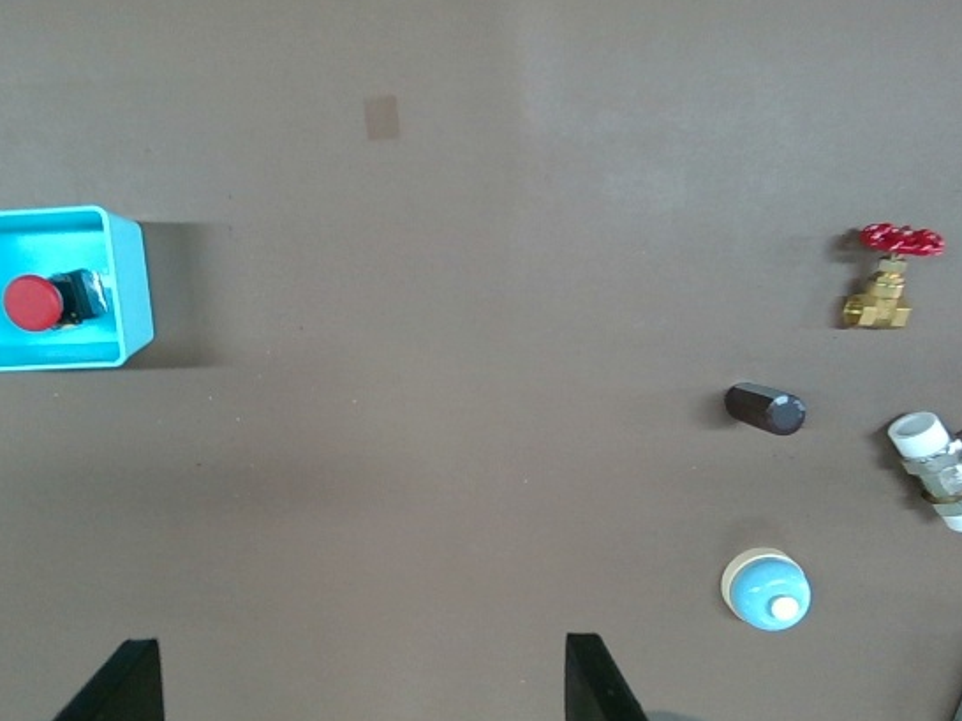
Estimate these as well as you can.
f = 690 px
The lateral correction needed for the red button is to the left.
